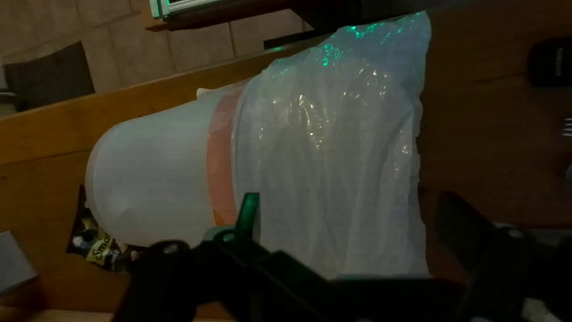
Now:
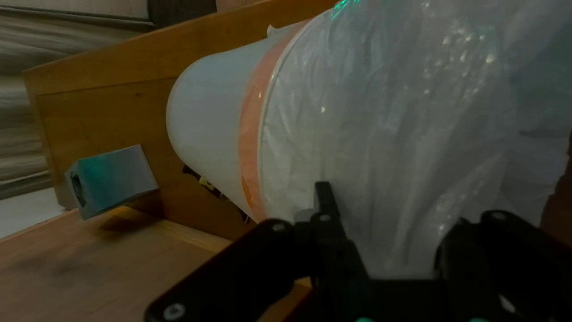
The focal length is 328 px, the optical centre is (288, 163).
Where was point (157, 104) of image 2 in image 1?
[30, 186]
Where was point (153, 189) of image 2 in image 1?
[30, 278]
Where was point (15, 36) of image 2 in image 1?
out of view
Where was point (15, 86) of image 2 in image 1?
out of view
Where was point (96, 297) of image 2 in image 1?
out of view
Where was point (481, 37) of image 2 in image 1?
[277, 131]
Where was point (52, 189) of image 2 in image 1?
out of view
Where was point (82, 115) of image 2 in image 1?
out of view
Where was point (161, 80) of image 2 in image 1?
[32, 160]
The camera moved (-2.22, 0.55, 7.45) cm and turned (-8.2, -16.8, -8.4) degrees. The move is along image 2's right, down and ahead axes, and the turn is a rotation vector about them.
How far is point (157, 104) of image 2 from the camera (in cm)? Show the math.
Match in image 1: (30, 186)
Lens distortion: small
Without the rotation = (30, 186) rotated by (8.2, 16.8, 8.4) degrees = (161, 113)
Disparity in y = 113 − 104 = 9 px, too small to triangulate
Estimated depth ≈ 65.4 cm
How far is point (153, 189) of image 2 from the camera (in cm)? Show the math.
Match in image 1: (30, 278)
Lens distortion: small
Without the rotation = (30, 278) rotated by (8.2, 16.8, 8.4) degrees = (156, 189)
Disparity in x = 156 − 153 = 3 px, too small to triangulate
Estimated depth ≈ 73.7 cm
